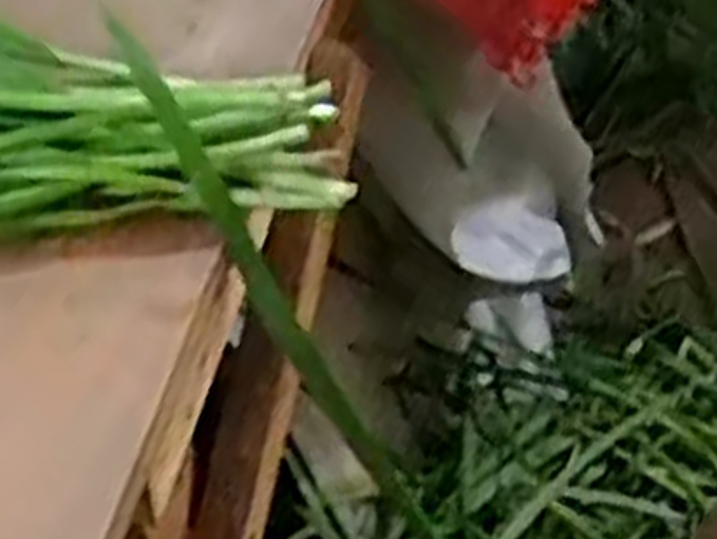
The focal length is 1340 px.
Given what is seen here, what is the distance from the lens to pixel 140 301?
428mm

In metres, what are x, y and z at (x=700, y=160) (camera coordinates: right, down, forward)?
(0.246, -0.078, 0.949)

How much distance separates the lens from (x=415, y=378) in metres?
0.73

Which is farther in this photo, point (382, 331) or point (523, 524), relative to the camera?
point (382, 331)

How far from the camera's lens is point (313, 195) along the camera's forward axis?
0.44 metres

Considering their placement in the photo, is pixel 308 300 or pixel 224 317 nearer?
pixel 224 317

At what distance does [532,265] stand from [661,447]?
0.11m

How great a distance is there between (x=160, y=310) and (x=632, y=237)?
595 millimetres

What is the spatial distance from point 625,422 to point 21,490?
0.38m

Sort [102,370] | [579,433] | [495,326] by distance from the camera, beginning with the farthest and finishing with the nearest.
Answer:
[495,326] → [579,433] → [102,370]

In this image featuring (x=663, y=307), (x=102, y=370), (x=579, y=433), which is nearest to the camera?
(x=102, y=370)

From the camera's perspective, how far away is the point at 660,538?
24.73 inches

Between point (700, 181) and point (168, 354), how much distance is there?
2.044ft

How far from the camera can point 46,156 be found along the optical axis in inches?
17.74

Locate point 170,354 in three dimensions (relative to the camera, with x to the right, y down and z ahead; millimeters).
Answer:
(-57, 26, 417)

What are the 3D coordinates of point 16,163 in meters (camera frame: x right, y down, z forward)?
(-0.112, -0.035, 0.451)

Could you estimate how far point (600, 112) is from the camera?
3.165ft

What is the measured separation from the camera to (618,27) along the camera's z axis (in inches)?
36.77

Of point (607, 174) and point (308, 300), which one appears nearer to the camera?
point (308, 300)

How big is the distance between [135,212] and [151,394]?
0.07 metres

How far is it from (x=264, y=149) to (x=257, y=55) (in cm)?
7.8

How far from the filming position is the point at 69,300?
433 mm

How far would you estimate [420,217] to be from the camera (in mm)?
660
